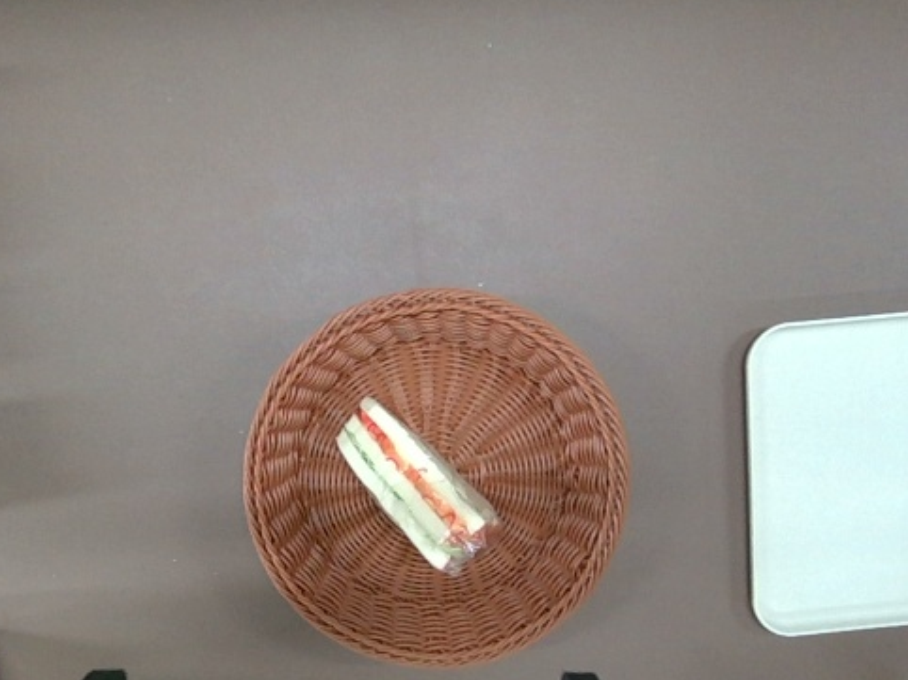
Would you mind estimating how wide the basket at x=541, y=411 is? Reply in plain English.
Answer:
From the image, the width of the basket at x=541, y=411 is estimated at 28.9 centimeters.
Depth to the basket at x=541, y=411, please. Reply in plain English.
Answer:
In this image, the depth of the basket at x=541, y=411 is roughly 59.0 centimeters.
